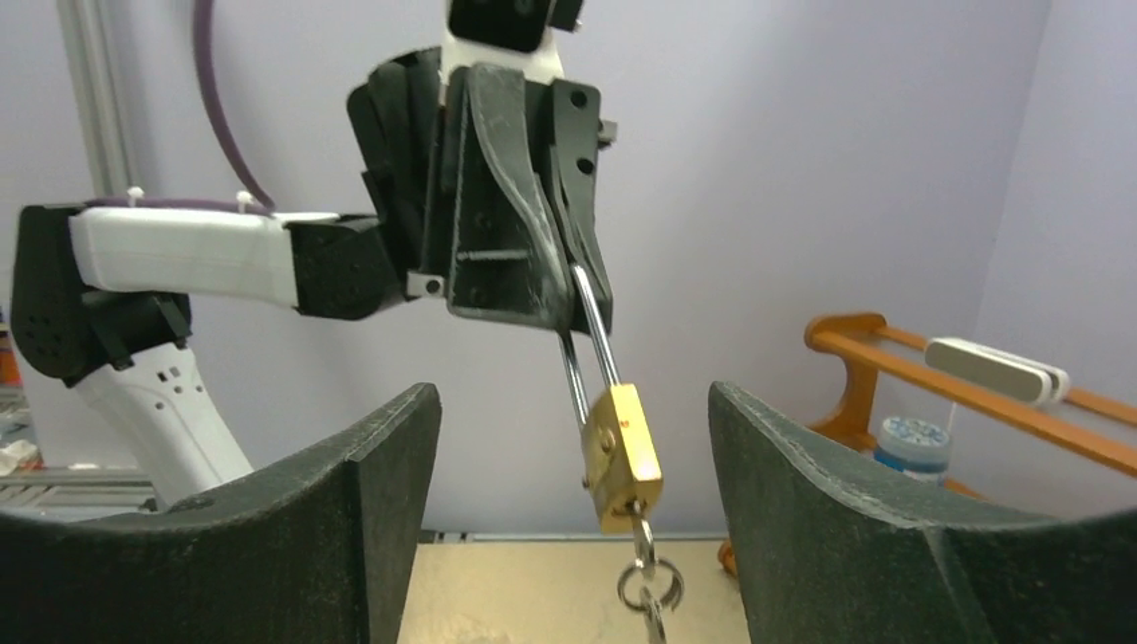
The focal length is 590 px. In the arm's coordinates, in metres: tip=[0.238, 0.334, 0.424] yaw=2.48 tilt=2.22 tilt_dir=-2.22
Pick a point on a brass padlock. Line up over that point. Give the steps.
Brass padlock: at (625, 475)
Going straight down, the gripper lands at: (572, 424)
Error right in the picture ~ 0.011 m
Error up in the picture ~ -0.023 m
Picture right, in the arm's axes = (cos(yaw), sin(yaw)) = (cos(2.48), sin(2.48)) = (-0.789, 0.614)
Picture up, in the arm's axes = (-sin(yaw), cos(yaw)) = (-0.614, -0.789)
Move = error right * picture right + error up * picture up = 0.011 * (-0.789, 0.614) + (-0.023) * (-0.614, -0.789) = (0.005, 0.025) m
New position = tip + move = (0.238, 0.334) + (0.005, 0.025) = (0.243, 0.359) m
Length of the move = sqrt(0.005**2 + 0.025**2) = 0.025 m
Lined up to begin with (within 0.02 m)? 0.025 >= 0.02, so no
